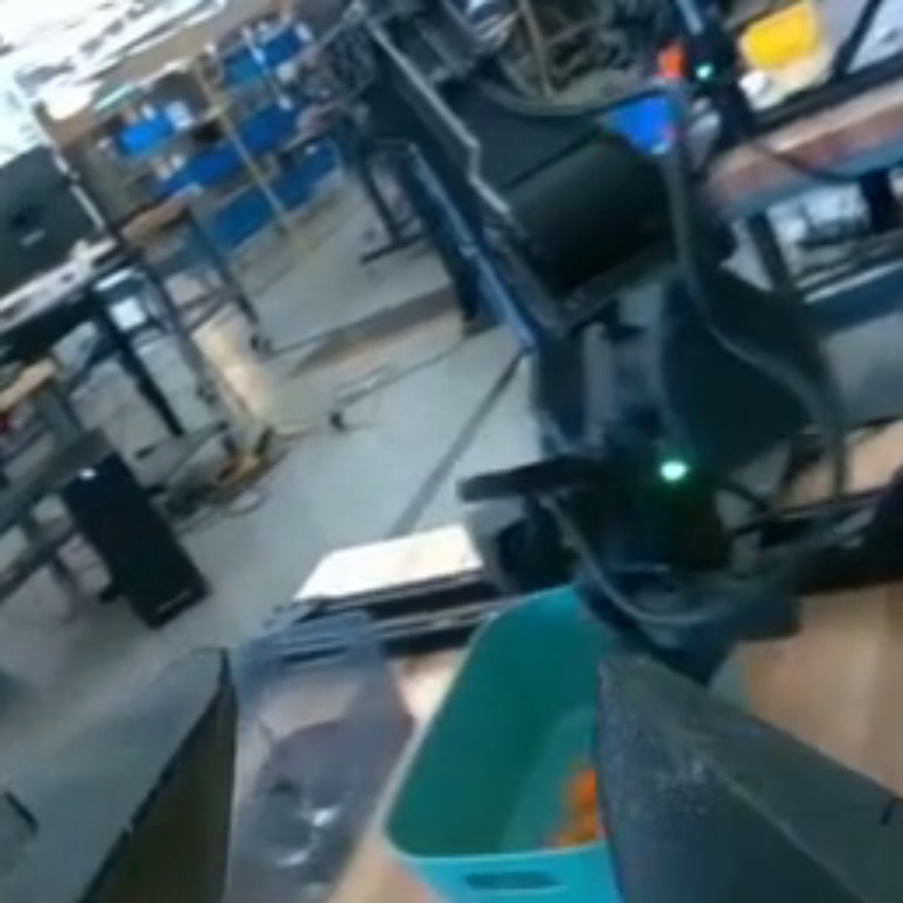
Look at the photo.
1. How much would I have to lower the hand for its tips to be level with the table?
33.9 centimeters
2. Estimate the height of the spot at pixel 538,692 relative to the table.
3.0 centimeters
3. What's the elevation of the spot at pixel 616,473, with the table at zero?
18.7 centimeters
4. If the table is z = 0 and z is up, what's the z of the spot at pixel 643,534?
15.8 centimeters
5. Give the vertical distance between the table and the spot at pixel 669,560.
14.6 centimeters
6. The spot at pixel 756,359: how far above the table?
22.8 centimeters
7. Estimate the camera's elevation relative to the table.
39.5 centimeters
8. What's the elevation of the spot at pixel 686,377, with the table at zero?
23.3 centimeters
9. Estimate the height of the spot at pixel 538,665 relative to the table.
4.4 centimeters
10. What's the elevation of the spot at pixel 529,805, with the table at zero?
0.0 centimeters
